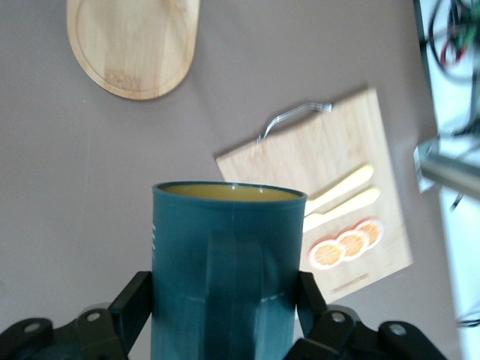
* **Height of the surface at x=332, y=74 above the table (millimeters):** 0
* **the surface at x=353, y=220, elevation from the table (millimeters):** 17
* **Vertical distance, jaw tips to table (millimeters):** 259
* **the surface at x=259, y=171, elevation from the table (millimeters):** 16
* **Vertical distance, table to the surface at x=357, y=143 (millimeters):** 17
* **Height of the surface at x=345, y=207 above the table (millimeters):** 21
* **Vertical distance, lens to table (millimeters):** 391
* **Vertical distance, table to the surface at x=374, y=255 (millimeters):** 16
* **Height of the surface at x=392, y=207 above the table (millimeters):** 17
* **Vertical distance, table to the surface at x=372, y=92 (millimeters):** 17
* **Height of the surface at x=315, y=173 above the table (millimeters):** 17
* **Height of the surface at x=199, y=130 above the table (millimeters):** 0
